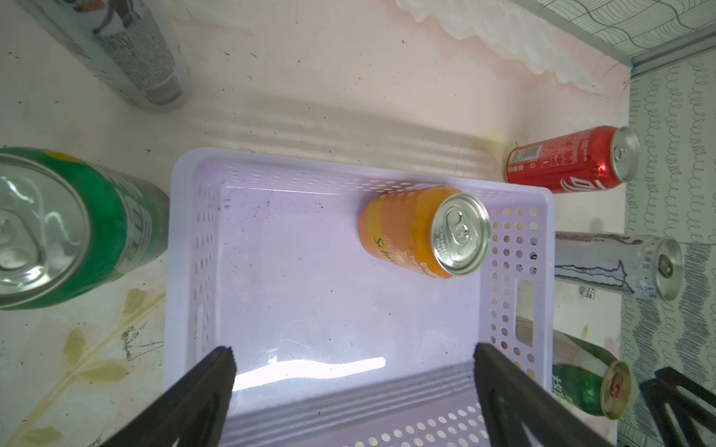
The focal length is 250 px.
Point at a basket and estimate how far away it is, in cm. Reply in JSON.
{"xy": [351, 337], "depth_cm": 26.7}
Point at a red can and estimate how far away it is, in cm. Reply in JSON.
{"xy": [587, 160], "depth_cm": 26.2}
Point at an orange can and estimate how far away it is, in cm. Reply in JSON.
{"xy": [423, 230], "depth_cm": 16.7}
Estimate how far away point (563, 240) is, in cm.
28.7
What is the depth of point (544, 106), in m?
0.39
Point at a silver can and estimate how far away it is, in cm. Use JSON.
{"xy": [635, 266], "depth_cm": 22.9}
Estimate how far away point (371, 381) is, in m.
0.28
